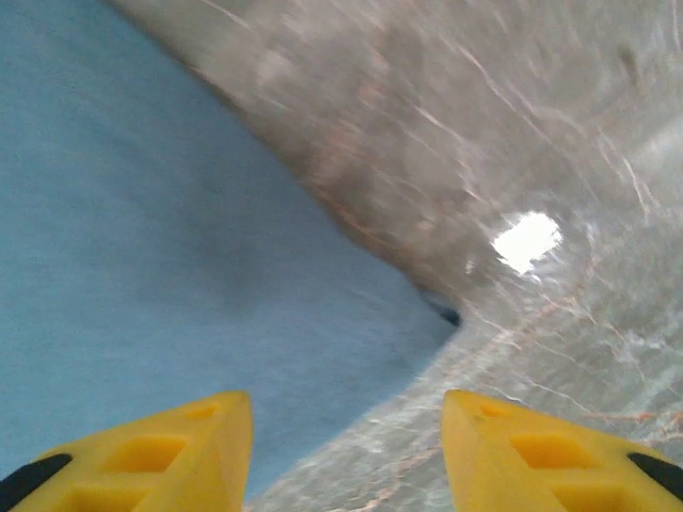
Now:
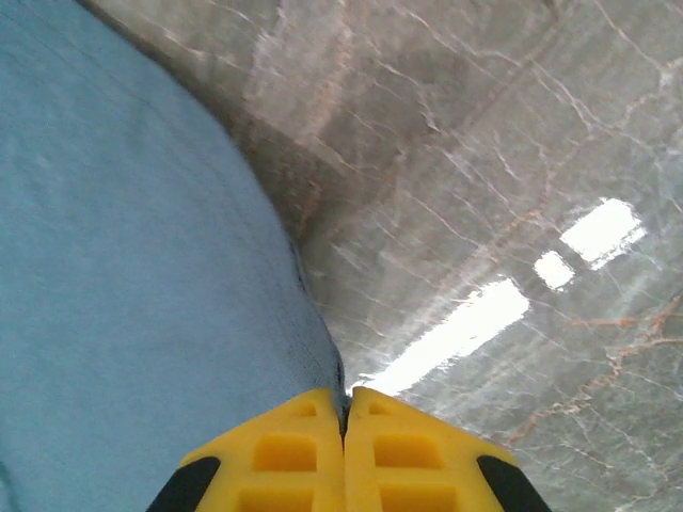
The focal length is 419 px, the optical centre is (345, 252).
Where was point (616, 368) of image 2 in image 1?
hidden
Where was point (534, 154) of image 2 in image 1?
[580, 234]
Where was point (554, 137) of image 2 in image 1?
[607, 218]
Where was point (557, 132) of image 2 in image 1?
[611, 214]
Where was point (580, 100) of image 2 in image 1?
[642, 181]
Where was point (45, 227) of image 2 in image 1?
out of view
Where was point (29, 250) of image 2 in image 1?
out of view
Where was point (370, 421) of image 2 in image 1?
on the gripper
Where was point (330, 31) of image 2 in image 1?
[356, 58]
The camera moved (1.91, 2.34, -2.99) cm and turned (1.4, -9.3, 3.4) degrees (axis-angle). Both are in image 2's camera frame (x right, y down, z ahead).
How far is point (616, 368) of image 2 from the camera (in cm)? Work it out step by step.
In image 1: hidden, so can't triangulate
Depth ≈ 14.4 cm
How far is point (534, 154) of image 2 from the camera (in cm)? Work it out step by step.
In image 1: (580, 234)
Lens distortion: small
Corrected for the turn = (580, 234) rotated by (-1.4, 9.3, -3.4) degrees = (677, 225)
Disparity in x = 677 - 534 = 143 px
Pixels from centre = 677 - 345 = 332 px
Depth = (focal length · move right - pixels from centre · move ahead) / disparity = (419 · 1.91 - 332 · (-2.99)) / 143 = (800.29 - (-992.68)) / 143 = 1792.97 / 143 = 12.5 cm
